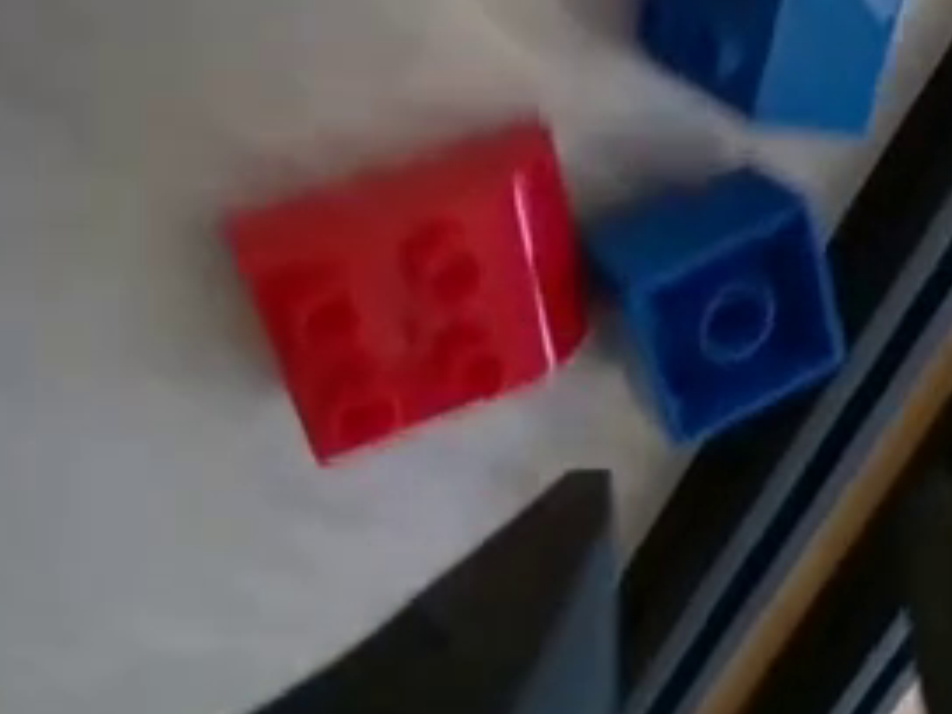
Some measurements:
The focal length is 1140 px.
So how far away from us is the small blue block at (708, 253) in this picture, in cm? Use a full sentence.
In this image, the depth of the small blue block at (708, 253) is roughly 16.5 cm.

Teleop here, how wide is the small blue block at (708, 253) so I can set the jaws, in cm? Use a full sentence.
A grasp on the small blue block at (708, 253) requires a jaw opening of about 3.3 cm.

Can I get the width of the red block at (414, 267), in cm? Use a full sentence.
The physical width of the red block at (414, 267) comes out to 4.6 cm.

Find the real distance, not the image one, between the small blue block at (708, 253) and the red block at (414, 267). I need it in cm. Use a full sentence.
The actual distance between the small blue block at (708, 253) and the red block at (414, 267) is close to 4.2 cm.

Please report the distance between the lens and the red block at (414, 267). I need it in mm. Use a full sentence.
The red block at (414, 267) sits 150 mm from the camera.

